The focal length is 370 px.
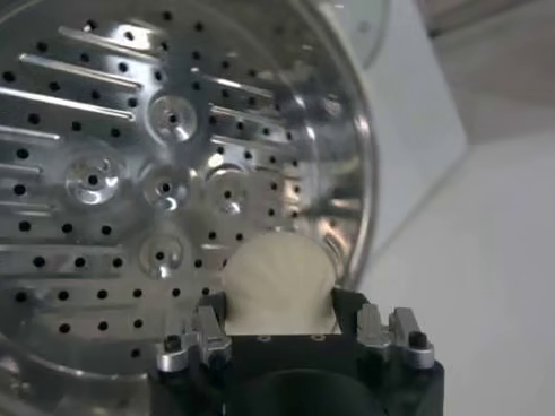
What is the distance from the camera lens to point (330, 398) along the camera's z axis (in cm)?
12.3

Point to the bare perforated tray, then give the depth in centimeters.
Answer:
(70, 214), 24.8 centimeters

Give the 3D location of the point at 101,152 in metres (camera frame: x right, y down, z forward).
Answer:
(-0.123, -0.039, 0.254)

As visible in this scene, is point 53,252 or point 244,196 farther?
point 244,196

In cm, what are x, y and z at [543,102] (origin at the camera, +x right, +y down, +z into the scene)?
(49.6, -19.7, 71.1)

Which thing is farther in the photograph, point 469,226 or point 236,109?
point 469,226

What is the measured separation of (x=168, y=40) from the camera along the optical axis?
27.4cm

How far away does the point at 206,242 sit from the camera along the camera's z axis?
0.990ft

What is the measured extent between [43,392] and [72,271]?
7.6 centimetres

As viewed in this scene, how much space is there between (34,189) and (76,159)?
3.2 cm

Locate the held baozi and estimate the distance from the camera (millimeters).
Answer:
(277,286), 208 millimeters

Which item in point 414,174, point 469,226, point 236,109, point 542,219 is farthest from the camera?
point 414,174

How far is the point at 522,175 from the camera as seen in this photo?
585 millimetres

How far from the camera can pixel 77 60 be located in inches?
9.52

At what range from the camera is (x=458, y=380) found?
1.273 feet

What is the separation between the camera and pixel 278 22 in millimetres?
278

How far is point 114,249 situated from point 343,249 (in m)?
0.18

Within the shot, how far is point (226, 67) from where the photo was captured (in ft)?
0.99

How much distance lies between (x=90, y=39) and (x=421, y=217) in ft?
1.77
